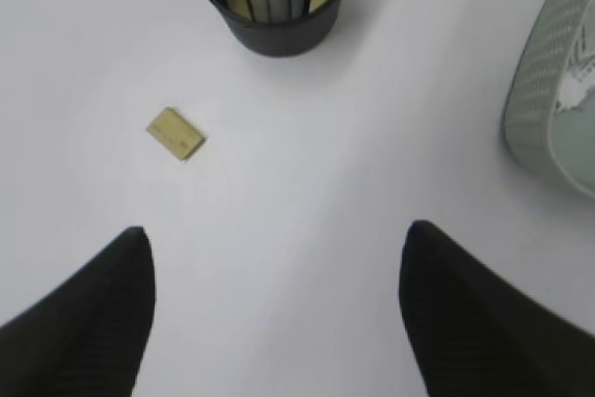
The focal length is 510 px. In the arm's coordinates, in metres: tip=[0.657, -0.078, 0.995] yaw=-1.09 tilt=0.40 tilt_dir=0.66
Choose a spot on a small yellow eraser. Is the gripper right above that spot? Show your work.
Small yellow eraser: at (181, 138)
Spot straight below the gripper: (296, 183)
Error right in the image ≈ -0.076 m
Error up in the image ≈ 0.030 m
Image right, in the arm's axes = (cos(yaw), sin(yaw)) = (cos(-1.09), sin(-1.09)) = (0.462, -0.887)
Image up, in the arm's axes = (-sin(yaw), cos(yaw)) = (0.887, 0.462)
Move = error right × image right + error up × image up = -0.076 × (0.462, -0.887) + 0.030 × (0.887, 0.462) = (-0.009, 0.081) m
New position = tip + move = (0.657, -0.078) + (-0.009, 0.081) = (0.648, 0.003) m
Distance to move = √((-0.009)² + 0.081²) = 0.081 m
Lined up (within 0.02 m)? 0.081 ≥ 0.02, so no
